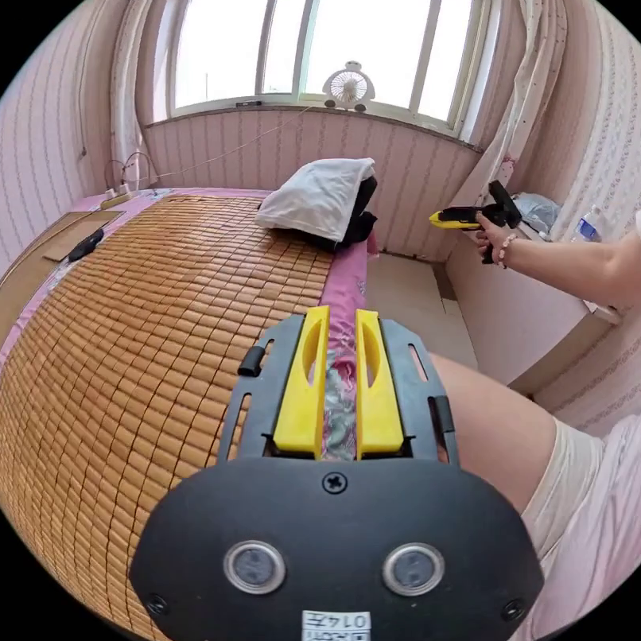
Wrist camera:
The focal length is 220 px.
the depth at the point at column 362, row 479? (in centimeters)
4.7
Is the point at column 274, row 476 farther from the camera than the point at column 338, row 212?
No
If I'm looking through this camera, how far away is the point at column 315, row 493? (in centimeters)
4.5
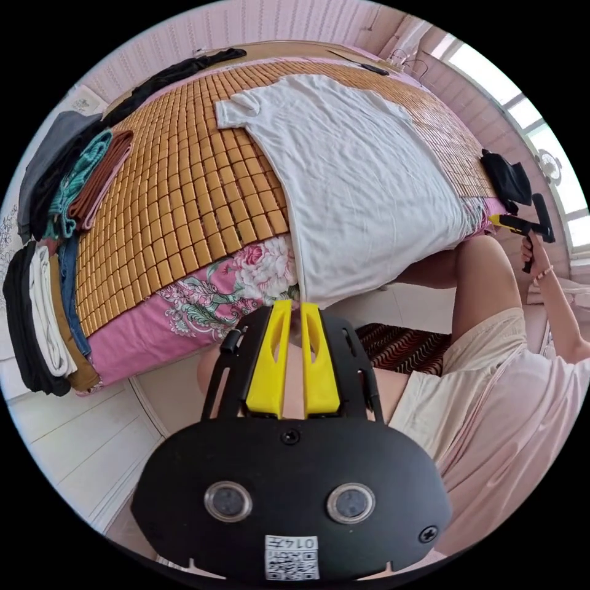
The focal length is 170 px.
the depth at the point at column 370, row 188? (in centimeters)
26.4
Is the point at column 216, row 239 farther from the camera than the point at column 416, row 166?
No
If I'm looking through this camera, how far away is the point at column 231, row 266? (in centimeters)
24.6
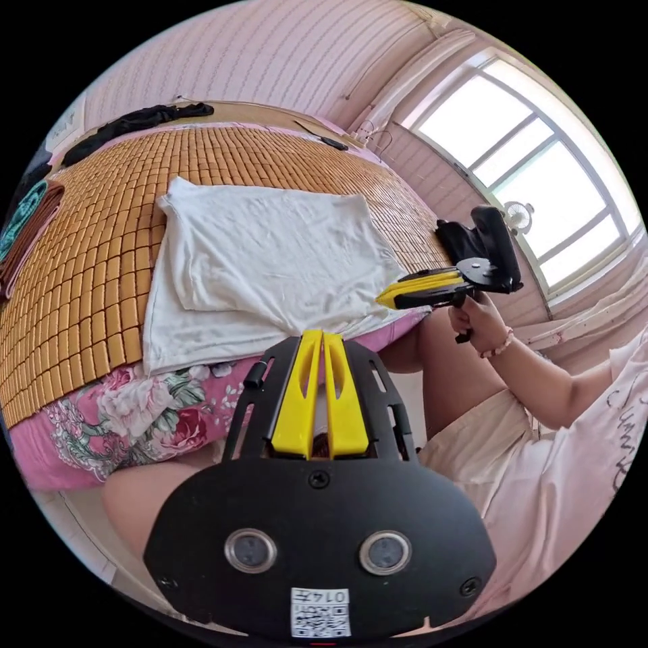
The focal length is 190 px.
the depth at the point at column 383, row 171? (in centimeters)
89.4
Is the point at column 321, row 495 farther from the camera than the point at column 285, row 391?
No
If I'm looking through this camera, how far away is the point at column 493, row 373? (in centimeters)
28.5
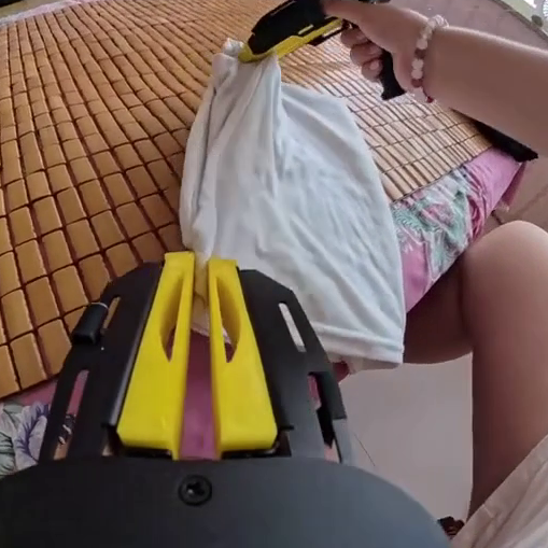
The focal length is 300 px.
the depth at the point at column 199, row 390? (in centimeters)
20.3
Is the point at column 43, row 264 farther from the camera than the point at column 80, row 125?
No
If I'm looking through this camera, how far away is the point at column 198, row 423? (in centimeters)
19.7
